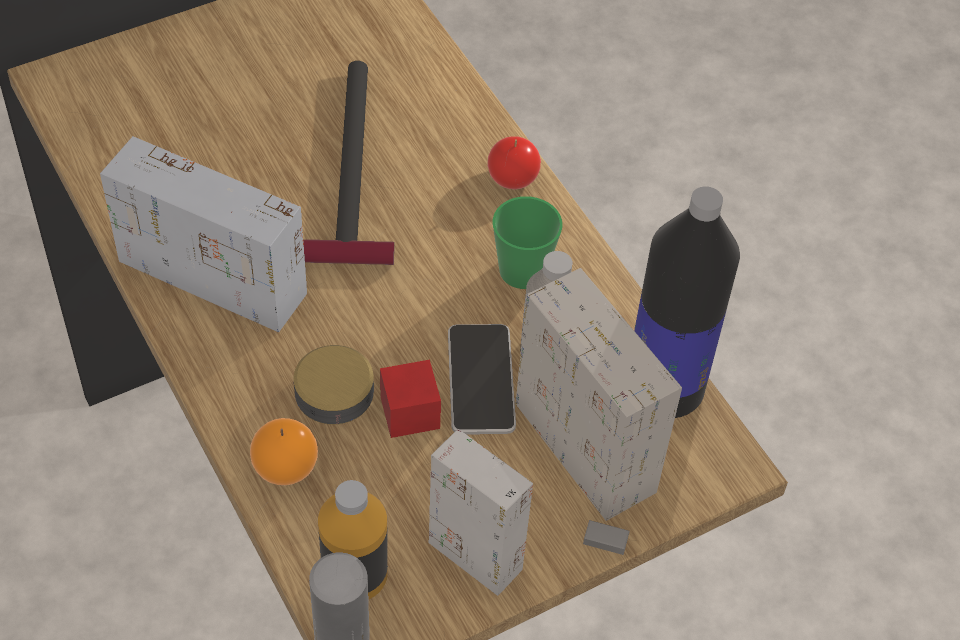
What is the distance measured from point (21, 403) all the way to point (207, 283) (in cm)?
94.9

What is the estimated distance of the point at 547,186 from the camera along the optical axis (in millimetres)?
1976

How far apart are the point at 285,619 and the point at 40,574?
0.376 metres

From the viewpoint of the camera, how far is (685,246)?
5.196 ft

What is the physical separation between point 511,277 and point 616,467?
328 mm

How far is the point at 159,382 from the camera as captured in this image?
8.808 feet

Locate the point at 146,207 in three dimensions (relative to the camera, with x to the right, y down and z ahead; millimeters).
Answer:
(-357, -120, 1768)

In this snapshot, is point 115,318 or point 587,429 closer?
point 587,429

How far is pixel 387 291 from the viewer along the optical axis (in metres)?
1.872

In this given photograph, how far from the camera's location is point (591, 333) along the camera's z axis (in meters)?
1.604

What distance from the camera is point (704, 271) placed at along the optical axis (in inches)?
62.62

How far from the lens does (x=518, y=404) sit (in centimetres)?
177.8

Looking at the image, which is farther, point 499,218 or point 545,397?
point 499,218

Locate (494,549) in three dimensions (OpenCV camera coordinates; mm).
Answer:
(14, 220, 1583)

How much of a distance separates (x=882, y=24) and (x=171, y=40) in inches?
65.93

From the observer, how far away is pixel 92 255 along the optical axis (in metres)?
2.389

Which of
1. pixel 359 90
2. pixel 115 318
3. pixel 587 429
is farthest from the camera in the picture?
pixel 115 318
